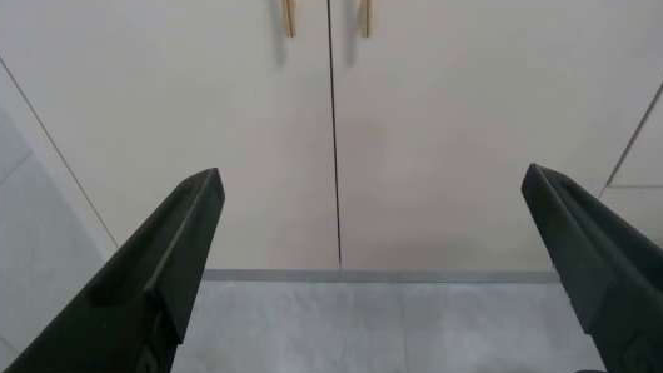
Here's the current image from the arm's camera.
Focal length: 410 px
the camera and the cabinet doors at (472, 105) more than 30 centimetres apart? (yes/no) yes
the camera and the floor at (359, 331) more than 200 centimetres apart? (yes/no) no
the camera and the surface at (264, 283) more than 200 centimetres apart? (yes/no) no
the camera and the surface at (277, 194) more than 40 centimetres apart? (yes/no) yes
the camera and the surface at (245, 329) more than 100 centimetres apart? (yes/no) no
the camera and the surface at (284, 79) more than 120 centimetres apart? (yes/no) no
